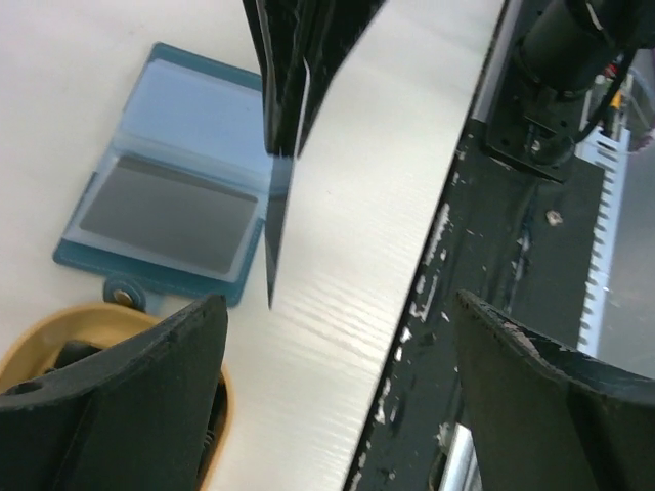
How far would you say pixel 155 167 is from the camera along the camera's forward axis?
0.869ft

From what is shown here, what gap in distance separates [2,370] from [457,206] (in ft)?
0.869

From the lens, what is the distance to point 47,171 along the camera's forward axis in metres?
0.264

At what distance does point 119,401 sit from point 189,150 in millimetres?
217

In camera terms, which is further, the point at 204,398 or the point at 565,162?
the point at 565,162

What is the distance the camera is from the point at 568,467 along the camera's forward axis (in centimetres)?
7.0

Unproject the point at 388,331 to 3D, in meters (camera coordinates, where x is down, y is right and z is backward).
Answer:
(0.052, 0.037, -0.267)

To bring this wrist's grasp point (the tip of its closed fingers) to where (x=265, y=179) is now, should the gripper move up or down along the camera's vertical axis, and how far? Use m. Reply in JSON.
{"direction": "up", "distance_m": 0.059}

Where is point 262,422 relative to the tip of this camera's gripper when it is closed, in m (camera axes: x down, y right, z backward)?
(0.077, -0.038, -0.090)

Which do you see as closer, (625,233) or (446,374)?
(446,374)

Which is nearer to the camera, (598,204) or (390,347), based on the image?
(390,347)

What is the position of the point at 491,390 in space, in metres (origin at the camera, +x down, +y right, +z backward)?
(0.035, 0.040, -0.105)

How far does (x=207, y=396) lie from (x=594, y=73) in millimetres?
336

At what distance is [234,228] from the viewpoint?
0.848 feet

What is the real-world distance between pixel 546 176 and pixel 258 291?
0.221m

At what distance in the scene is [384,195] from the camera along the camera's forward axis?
29.5cm

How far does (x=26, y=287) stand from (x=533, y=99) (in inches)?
14.04

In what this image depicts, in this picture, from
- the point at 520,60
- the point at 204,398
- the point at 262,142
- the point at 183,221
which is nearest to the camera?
the point at 204,398

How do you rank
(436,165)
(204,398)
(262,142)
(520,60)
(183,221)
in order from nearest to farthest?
(204,398)
(183,221)
(262,142)
(436,165)
(520,60)

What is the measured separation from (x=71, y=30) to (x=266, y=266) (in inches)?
8.34

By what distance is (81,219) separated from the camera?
0.808 ft

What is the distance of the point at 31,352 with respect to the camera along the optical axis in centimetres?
20.5

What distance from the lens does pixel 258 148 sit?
27.8cm

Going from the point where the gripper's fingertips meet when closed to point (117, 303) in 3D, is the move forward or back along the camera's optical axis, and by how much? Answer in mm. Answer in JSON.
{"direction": "forward", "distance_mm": 65}

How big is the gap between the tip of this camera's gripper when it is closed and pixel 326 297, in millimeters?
118

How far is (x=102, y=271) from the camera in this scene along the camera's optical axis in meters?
0.244

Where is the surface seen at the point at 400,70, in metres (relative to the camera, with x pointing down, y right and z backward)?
(-0.132, 0.055, -0.331)
